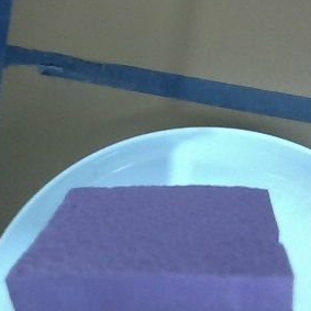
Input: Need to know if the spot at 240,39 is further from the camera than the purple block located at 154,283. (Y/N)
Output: Y.
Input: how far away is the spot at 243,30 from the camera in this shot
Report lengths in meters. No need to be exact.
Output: Approximately 0.21 meters.
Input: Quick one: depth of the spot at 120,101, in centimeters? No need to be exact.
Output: Approximately 22 centimeters.
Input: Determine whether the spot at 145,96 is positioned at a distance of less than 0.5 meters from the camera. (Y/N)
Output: Y.
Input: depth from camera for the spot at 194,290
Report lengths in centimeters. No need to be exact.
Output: Approximately 11 centimeters.
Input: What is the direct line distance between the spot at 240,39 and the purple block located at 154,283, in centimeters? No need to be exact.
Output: Approximately 13 centimeters.
